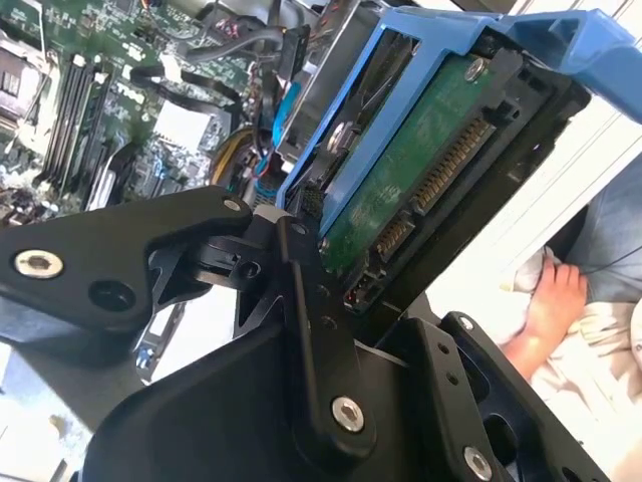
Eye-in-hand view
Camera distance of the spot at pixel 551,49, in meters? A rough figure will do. 0.08 meters.
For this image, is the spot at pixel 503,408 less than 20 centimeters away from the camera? Yes.
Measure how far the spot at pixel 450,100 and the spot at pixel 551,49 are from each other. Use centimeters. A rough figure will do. 2 centimeters.
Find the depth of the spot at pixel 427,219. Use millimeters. 97 millimeters.
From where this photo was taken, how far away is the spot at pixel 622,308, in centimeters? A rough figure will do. 74 centimeters.
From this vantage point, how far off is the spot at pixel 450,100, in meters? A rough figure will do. 0.10 meters.
